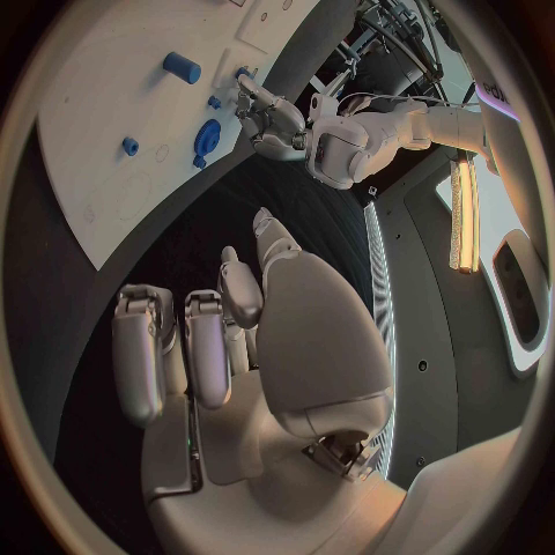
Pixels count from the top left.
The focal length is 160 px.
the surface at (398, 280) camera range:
1.3 m
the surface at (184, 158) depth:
0.2 m
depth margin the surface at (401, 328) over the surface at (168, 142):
0.9 m
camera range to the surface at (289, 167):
1.3 m
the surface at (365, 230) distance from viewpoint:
2.1 m
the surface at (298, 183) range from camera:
1.3 m
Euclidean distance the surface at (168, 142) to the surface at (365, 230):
2.5 m
